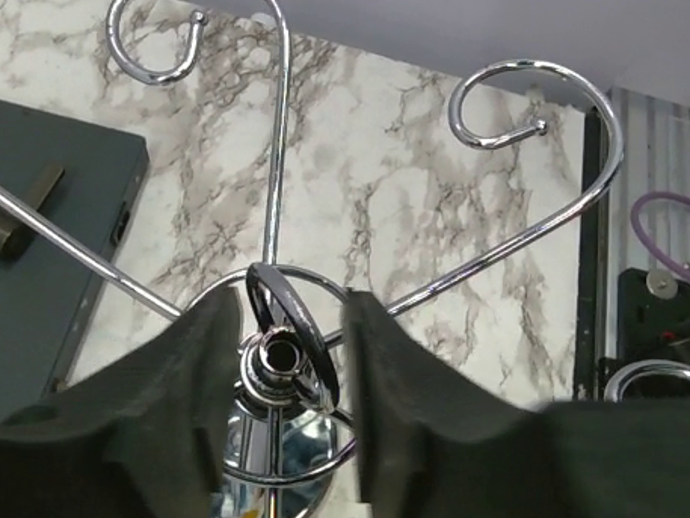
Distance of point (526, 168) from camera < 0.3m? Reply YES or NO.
NO
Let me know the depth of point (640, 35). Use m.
That's 0.563m.
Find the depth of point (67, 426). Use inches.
Close to 2.6in.
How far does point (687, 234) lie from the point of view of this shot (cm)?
Looks like 58.9cm.
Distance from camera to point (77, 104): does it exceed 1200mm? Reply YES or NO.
NO
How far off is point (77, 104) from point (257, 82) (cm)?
I get 16.8cm.
